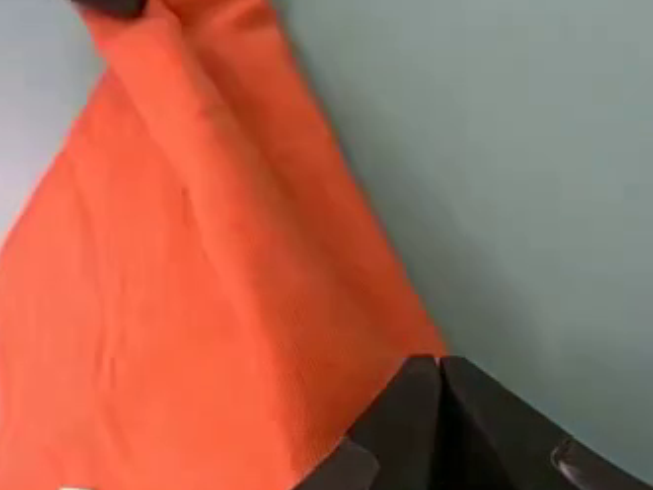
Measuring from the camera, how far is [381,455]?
0.069 metres

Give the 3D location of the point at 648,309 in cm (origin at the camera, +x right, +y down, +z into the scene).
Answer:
(7.3, 1.4, 13.9)

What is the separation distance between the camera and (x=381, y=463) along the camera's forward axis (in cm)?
6.7

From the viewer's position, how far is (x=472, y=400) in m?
0.084

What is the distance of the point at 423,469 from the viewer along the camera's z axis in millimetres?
66

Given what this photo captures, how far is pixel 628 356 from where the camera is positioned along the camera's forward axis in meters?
0.140

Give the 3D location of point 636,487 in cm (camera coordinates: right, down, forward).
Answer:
(3.1, 2.4, 6.0)

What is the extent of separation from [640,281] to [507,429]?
0.278 ft

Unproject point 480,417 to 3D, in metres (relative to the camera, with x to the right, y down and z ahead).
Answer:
(0.019, 0.022, 0.078)

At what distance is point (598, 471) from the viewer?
63 mm

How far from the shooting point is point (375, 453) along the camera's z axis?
69 millimetres

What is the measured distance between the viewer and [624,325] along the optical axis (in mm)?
142

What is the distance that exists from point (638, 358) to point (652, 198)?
0.037 metres

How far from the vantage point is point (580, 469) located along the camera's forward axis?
0.209 ft
